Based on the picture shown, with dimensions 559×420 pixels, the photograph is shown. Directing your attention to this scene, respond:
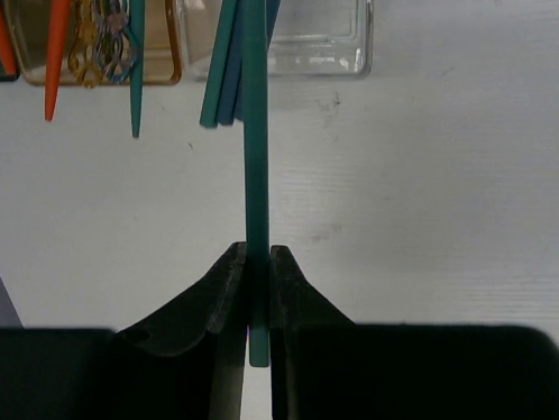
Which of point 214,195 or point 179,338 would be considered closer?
point 179,338

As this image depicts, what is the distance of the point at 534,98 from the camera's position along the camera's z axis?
0.23 m

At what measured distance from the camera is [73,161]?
300 millimetres

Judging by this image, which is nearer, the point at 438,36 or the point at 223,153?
the point at 438,36

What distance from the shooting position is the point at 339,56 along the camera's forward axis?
236mm

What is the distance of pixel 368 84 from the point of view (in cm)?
24.0

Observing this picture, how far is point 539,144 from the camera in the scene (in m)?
0.24

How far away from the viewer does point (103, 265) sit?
33.8cm

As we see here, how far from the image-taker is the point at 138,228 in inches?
12.39

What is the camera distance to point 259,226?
0.12m

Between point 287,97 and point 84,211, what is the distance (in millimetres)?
174

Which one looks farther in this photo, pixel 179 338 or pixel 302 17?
pixel 302 17

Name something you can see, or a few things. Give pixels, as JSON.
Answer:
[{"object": "teal stick", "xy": [257, 169]}, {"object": "clear bin", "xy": [332, 17]}]

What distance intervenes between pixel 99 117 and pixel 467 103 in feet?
0.73

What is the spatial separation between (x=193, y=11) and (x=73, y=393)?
9.31 inches

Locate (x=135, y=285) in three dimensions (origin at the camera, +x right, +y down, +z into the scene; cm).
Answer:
(-11.2, 5.9, 34.1)

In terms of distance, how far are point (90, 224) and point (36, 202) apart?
4.4 centimetres

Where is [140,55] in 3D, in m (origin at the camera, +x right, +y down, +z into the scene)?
(-0.060, -0.067, 0.189)
